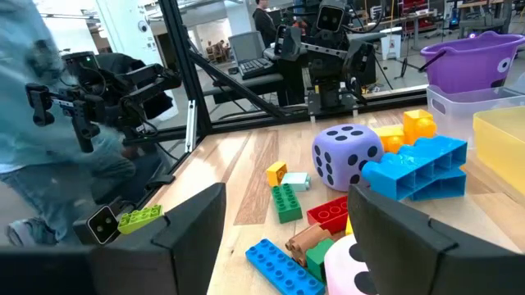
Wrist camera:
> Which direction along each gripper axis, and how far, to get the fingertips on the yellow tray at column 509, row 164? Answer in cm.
right: 29.5, then down: 7.9, then forward: 20.7
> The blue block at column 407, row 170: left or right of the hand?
right
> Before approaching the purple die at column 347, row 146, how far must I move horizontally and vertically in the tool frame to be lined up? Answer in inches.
right: 4.1, then down: 2.7
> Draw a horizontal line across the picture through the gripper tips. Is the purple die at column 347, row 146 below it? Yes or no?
No.
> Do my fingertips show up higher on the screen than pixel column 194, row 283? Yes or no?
Yes.
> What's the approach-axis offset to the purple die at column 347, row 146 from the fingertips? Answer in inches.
9.7
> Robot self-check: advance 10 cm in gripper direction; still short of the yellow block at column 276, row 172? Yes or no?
Yes.
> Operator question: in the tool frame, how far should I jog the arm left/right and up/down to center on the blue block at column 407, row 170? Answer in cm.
right: 15.3, then down: 7.5
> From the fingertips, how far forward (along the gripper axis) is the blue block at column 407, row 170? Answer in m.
0.180
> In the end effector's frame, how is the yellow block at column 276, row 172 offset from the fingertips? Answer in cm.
right: 1.0, then down: 13.7, then forward: 30.6
